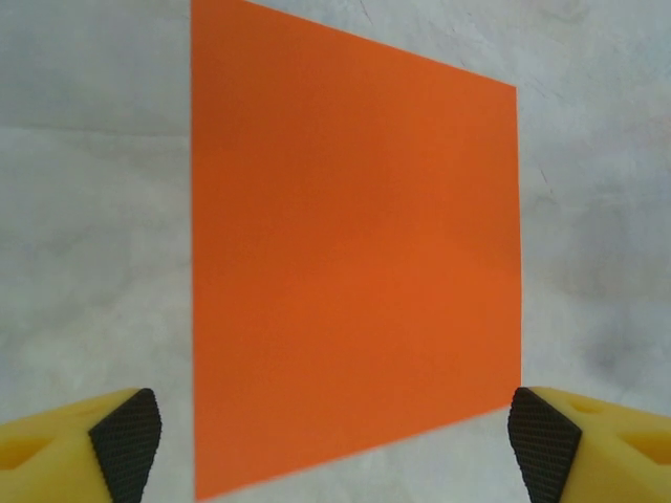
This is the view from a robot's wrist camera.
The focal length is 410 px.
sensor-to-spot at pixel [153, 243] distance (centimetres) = 14.2
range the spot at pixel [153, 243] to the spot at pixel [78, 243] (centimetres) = 2.3
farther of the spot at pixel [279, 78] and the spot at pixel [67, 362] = spot at pixel [279, 78]
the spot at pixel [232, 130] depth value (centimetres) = 15.7
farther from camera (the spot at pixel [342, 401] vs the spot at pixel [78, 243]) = spot at pixel [342, 401]
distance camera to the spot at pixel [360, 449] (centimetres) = 18.5
